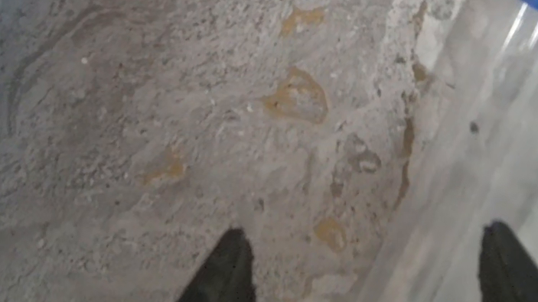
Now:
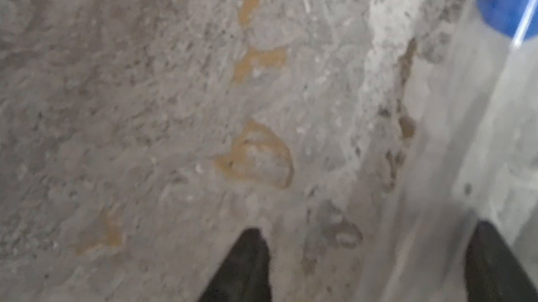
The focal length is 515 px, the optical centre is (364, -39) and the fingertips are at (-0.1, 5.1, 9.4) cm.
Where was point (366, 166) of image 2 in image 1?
[385, 104]
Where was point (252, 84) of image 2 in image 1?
[295, 38]
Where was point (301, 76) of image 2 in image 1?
[335, 31]
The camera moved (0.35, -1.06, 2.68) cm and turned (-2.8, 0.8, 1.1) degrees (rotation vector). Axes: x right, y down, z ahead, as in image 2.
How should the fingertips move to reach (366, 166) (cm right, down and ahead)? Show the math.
In image 1: (385, 104)
Lens distortion: small
With the camera's turn undone = (385, 104) rotated by (2.8, -0.8, -1.1) degrees = (380, 77)
Parallax in y = 77 - 166 = -89 px
Pixels from centre = 77 - (-39) = 116 px
Depth = (focal length * move down - pixels from centre * move ahead) / parallax = (515 * (-1.06) - 116 * 2.68) / (-89) = (-545.9 - 310.88) / (-89) = -856.78 / (-89) = 9.6 cm
Right of the camera ~ 0.0 cm
Down from the camera ~ 3.6 cm
From the fingertips = (right, down, depth) - fingertips = (0.0, 3.6, 9.6) - (-0.1, 5.1, 9.4) = (0.1, -1.5, 0.2) cm
If I closed now, would that point be between the fingertips? maybe
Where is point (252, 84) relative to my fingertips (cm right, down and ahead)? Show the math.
In image 1: (295, 38)
Lens distortion: small
With the camera's turn undone = (295, 38) rotated by (2.8, -0.8, -1.1) degrees = (289, 14)
Parallax in y = 14 - 84 = -70 px
Pixels from centre = 14 - (-39) = 53 px
Depth = (focal length * move down - pixels from centre * move ahead) / parallax = (515 * (-1.06) - 53 * 2.68) / (-70) = (-545.9 - 142.04) / (-70) = -687.94 / (-70) = 9.8 cm
Right of the camera ~ -2.1 cm
Down from the camera ~ 2.2 cm
From the fingertips = (right, down, depth) - fingertips = (-2.1, 2.2, 9.8) - (-0.1, 5.1, 9.4) = (-2.0, -2.9, 0.4) cm
If I closed now, would that point be between the fingertips? no
